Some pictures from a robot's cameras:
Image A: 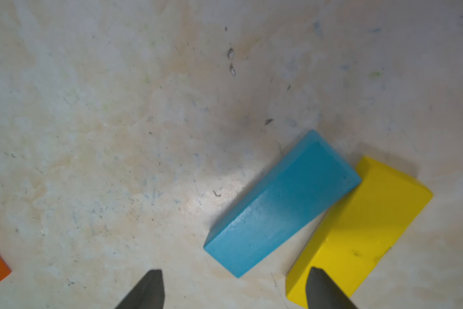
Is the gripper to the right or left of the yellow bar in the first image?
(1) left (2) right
(1) left
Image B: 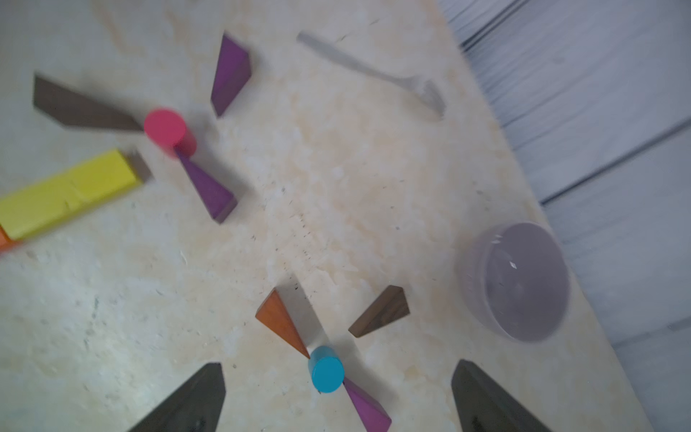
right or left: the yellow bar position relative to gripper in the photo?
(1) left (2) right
(1) left
